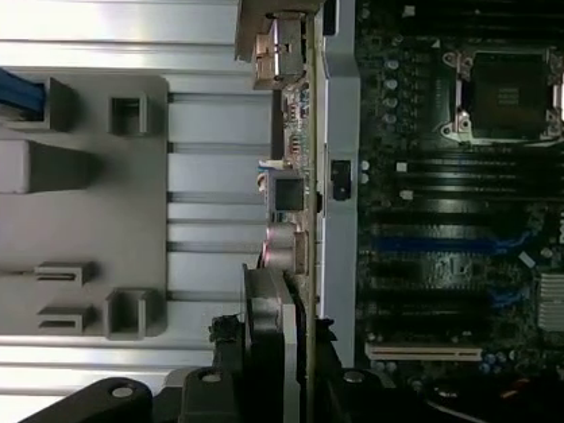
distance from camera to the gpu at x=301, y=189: 0.142 m
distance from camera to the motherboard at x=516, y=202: 0.424 m
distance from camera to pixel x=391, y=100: 0.403 m
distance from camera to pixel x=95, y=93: 0.407 m
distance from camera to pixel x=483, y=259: 0.426 m
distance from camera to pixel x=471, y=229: 0.422 m
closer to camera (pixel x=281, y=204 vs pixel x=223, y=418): Pixel x=223, y=418
